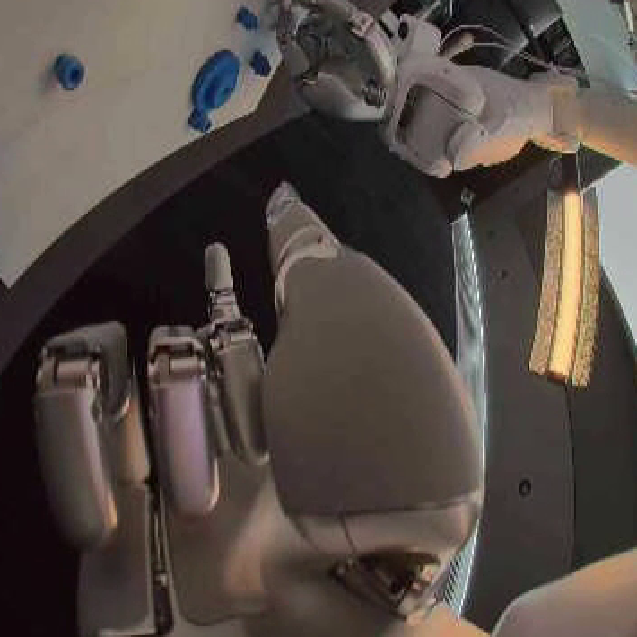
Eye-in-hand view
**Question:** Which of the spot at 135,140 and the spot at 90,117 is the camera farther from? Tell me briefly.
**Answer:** Probably the spot at 135,140.

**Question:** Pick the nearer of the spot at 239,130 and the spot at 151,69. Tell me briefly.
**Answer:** The spot at 151,69, I think.

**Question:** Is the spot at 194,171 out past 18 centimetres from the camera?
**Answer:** Yes

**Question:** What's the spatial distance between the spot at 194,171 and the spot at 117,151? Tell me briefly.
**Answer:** Somewhere around 20.0 centimetres.

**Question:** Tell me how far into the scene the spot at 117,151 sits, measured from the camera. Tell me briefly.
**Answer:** Somewhere near 13.8 centimetres.

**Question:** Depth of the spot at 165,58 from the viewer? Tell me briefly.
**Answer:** Maybe 11.5 centimetres.

